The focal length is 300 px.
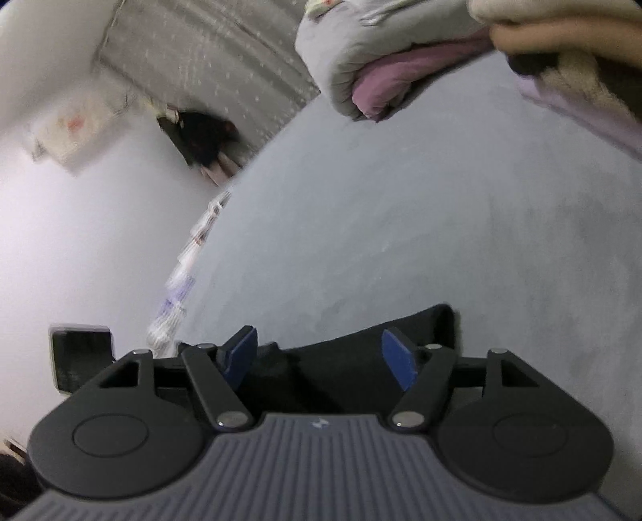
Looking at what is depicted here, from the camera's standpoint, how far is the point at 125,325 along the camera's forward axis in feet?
5.94

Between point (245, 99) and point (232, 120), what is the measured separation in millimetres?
279

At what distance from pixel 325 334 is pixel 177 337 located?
625 millimetres

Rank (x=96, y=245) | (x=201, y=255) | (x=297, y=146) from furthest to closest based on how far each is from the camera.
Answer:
1. (x=96, y=245)
2. (x=201, y=255)
3. (x=297, y=146)

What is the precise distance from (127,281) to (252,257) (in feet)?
6.22

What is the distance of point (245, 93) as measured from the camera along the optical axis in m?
2.34

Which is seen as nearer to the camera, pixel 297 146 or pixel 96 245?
pixel 297 146

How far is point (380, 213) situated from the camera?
318 millimetres

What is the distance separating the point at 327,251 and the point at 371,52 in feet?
1.14

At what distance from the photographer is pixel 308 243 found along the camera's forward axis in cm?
42.2

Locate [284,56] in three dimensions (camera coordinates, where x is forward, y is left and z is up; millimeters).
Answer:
(2035, 317, 1721)

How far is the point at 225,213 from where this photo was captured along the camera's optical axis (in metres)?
1.33

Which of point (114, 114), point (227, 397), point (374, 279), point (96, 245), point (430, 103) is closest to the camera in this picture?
point (227, 397)

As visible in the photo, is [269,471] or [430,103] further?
[430,103]

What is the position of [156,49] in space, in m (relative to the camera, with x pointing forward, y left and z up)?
(2.003, 1.616, 2.075)

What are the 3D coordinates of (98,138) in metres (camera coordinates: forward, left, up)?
(2.043, 2.107, 1.174)

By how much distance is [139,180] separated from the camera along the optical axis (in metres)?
2.26

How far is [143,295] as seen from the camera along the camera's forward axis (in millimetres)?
1984

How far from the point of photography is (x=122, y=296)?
73.41 inches

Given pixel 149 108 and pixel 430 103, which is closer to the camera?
pixel 430 103

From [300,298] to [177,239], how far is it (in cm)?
237.5

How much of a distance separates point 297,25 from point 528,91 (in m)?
2.40

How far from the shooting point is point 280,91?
7.524 feet
